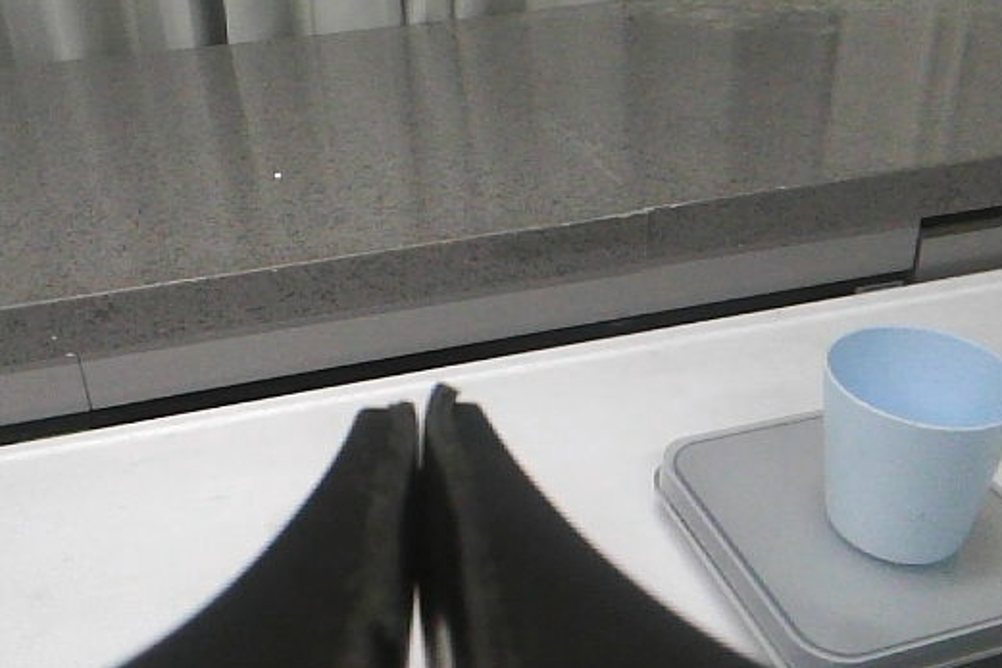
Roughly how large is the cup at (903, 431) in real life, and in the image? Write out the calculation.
Actual size ≈ 10.1 cm
Opposite edges: (855, 545), (946, 333)
Apparent size = √((946 - 855)² + (545 - 333)²) = 231 px
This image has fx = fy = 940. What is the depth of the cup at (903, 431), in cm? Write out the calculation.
Distance = focal length × actual size / apparent size = 940 × 10.1 / 231 = 41.1 cm
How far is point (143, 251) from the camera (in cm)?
61.5
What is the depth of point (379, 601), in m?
0.08
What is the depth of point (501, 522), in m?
0.09
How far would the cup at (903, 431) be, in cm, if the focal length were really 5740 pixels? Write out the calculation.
Distance = focal length × actual size / apparent size = 5740 × 10.1 / 231 = 251.0 cm
